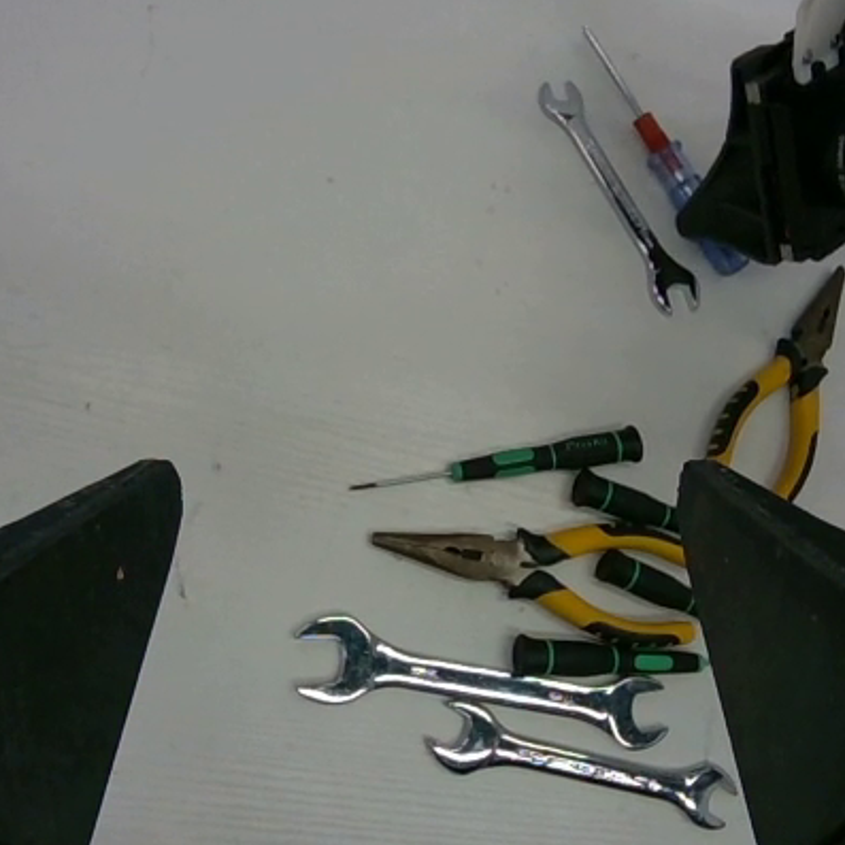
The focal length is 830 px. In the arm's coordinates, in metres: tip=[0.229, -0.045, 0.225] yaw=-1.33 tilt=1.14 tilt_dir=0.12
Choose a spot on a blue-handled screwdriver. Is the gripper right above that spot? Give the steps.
Blue-handled screwdriver: pixel (669, 160)
Where the gripper would land: (309, 544)
Error right in the picture ≈ 0.190 m
Error up in the picture ≈ 0.214 m
Picture right, in the arm's axes = (cos(yaw), sin(yaw)) = (cos(-1.33), sin(-1.33)) = (0.238, -0.971)
Picture up, in the arm's axes = (-sin(yaw), cos(yaw)) = (0.971, 0.238)
Move = error right × picture right + error up × picture up = 0.190 × (0.238, -0.971) + 0.214 × (0.971, 0.238) = (0.253, -0.134) m
Goal = tip + move = (0.229, -0.045) + (0.253, -0.134) = (0.482, -0.179) m
Distance to move = √(0.253² + (-0.134)²) = 0.286 m
Lined up (within 0.02 m)? 0.286 ≥ 0.02, so no
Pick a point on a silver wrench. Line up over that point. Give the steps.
Silver wrench: pixel (484, 746)
Where the gripper would land: (309, 544)
Error right in the picture ≈ 0.082 m
Error up in the picture ≈ -0.089 m
Picture right, in the arm's axes = (cos(yaw), sin(yaw)) = (cos(-1.33), sin(-1.33)) = (0.238, -0.971)
Picture up, in the arm's axes = (-sin(yaw), cos(yaw)) = (0.971, 0.238)
Move = error right × picture right + error up × picture up = 0.082 × (0.238, -0.971) + (-0.089) × (0.971, 0.238) = (-0.067, -0.101) m
Goal = tip + move = (0.229, -0.045) + (-0.067, -0.101) = (0.162, -0.146) m
Distance to move = √((-0.067)² + (-0.101)²) = 0.121 m
Lined up already (within 0.02 m)? 0.121 ≥ 0.02, so no
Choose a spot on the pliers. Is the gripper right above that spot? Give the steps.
Pliers: pixel (475, 556)
Where the gripper would land: (309, 544)
Error right in the picture ≈ 0.076 m
Error up in the picture ≈ -0.005 m
Picture right, in the arm's axes = (cos(yaw), sin(yaw)) = (cos(-1.33), sin(-1.33)) = (0.238, -0.971)
Picture up, in the arm's axes = (-sin(yaw), cos(yaw)) = (0.971, 0.238)
Move = error right × picture right + error up × picture up = 0.076 × (0.238, -0.971) + (-0.005) × (0.971, 0.238) = (0.013, -0.075) m
Goal = tip + move = (0.229, -0.045) + (0.013, -0.075) = (0.242, -0.120) m
Distance to move = √(0.013² + (-0.075)²) = 0.076 m
Lined up (within 0.02 m)? 0.076 ≥ 0.02, so no
